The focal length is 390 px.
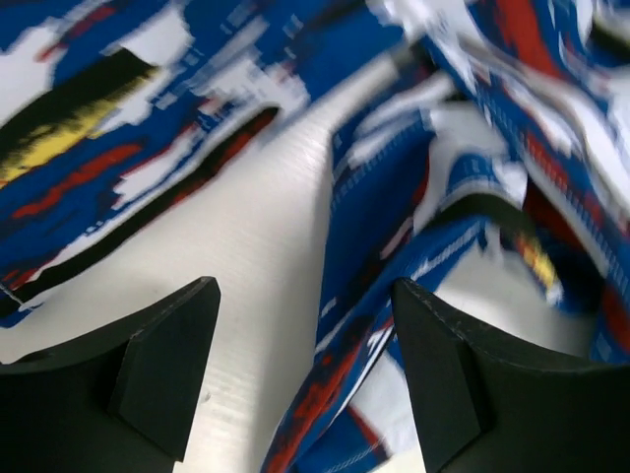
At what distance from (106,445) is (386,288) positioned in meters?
0.114

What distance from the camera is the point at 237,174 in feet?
0.668

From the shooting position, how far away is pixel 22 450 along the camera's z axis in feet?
0.185

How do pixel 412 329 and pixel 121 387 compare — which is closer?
pixel 121 387

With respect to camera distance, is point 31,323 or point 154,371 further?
point 31,323

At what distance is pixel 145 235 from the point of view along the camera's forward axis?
0.630 ft

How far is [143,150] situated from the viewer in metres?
0.184

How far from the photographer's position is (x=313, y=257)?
21.8cm

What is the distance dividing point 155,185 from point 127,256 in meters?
0.038

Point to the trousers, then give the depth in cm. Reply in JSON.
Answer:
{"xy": [374, 246], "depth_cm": 19.6}

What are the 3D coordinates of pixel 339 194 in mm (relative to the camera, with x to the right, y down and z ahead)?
(11, -25, 205)

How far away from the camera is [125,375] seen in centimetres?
7.9

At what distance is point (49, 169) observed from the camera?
6.75 inches

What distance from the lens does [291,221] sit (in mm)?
213

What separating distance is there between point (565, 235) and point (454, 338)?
0.193 metres

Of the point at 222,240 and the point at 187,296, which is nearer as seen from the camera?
the point at 187,296

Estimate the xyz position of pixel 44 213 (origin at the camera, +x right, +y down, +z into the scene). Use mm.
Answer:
(-122, -13, 170)

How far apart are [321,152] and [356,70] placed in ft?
0.167
